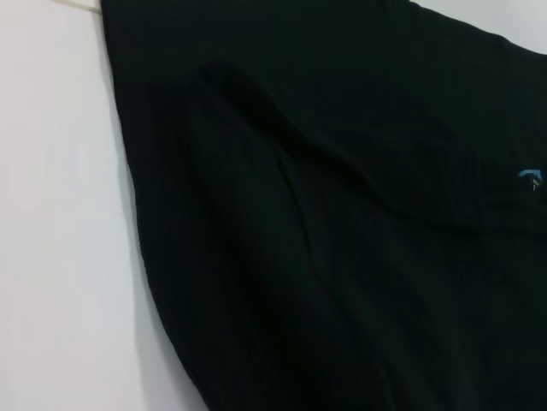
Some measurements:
What's the depth to the surface at [28, 273]?
18.4 cm.
What distance separates the surface at [152, 209] from the camera?
22.3 cm.
Tell me how far it is between the label @ [532, 178] and the surface at [28, 273].
36.3 cm.
What depth would a depth sensor at the camera report for the label @ [532, 178]?
40.3 cm.
For the surface at [160, 149] and the surface at [449, 209], which is farther from the camera?
The surface at [449, 209].
Can you tell how far the surface at [26, 397] is from the camera?
16.3 cm.
Is the distance from the camera to the surface at [31, 92] smaller than the distance from the camera to the surface at [258, 39]? (Y/N)
Y.
So how far is the surface at [152, 209] from the surface at [26, 397]?
8.7 cm.
